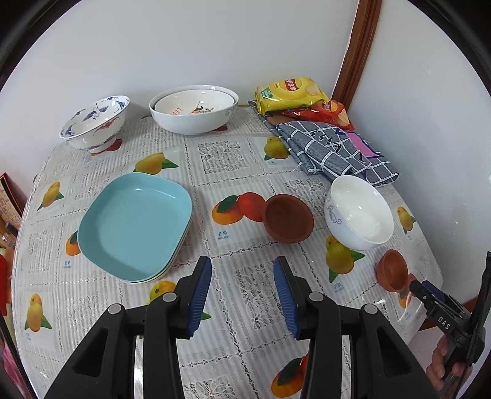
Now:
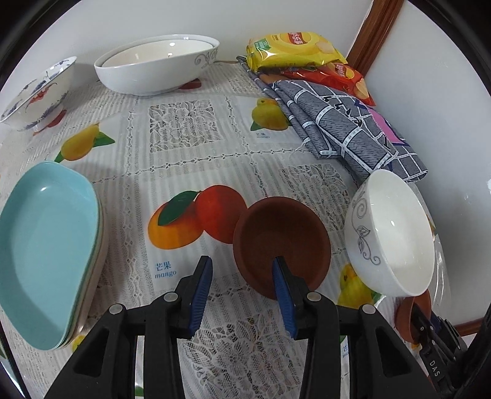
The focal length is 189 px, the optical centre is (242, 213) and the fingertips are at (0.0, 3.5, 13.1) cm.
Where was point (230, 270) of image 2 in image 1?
[260, 235]
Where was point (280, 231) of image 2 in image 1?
[285, 213]
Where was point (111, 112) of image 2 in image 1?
[167, 146]
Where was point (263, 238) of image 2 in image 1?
[277, 217]
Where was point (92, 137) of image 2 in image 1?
[160, 162]
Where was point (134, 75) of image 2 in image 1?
[181, 119]
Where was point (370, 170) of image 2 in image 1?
[338, 176]
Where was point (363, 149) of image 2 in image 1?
[333, 165]
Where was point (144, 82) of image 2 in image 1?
[189, 125]
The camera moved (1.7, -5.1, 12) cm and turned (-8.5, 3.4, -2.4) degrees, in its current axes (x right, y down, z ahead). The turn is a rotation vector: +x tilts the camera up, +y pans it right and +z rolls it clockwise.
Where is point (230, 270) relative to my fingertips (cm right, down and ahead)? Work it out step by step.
Same point in image 1: (260, 235)
Lens distortion: small
With the camera's turn undone = (260, 235) rotated by (8.5, -3.4, 2.4) degrees = (248, 207)
Parallax in y = 207 - 270 = -63 px
Pixels from centre = 207 - 213 = -6 px
Depth = (focal length * move down - pixels from centre * move ahead) / parallax = (189 * (-5.1) - (-6) * 12) / (-63) = (-963.9 - (-72)) / (-63) = -891.9 / (-63) = 14.2 cm
Right of the camera: about -1.0 cm
Down from the camera: about 4.4 cm
From the fingertips = (right, down, depth) - fingertips = (-1.0, 4.4, 14.2) - (0.0, 3.5, 13.1) = (-1.0, 0.9, 1.1) cm
Would closing now pinch that exact spot? maybe
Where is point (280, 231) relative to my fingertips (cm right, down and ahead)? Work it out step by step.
Same point in image 1: (285, 213)
Lens distortion: small
With the camera's turn undone = (285, 213) rotated by (8.5, -3.4, 2.4) degrees = (274, 186)
Parallax in y = 186 - 231 = -45 px
Pixels from centre = 186 - 213 = -27 px
Depth = (focal length * move down - pixels from centre * move ahead) / parallax = (189 * (-5.1) - (-27) * 12) / (-45) = (-963.9 - (-324)) / (-45) = -639.9 / (-45) = 14.2 cm
Right of the camera = (x - centre x) * depth / focal length = (280 - 242) * 14.2 / 189 = 2.9 cm
Down from the camera = (y - centre y) * depth / focal length = (231 - 213) * 14.2 / 189 = 1.4 cm
From the fingertips = (right, down, depth) - fingertips = (2.9, 1.4, 14.2) - (0.0, 3.5, 13.1) = (2.9, -2.1, 1.1) cm
Would closing now pinch that exact spot? no
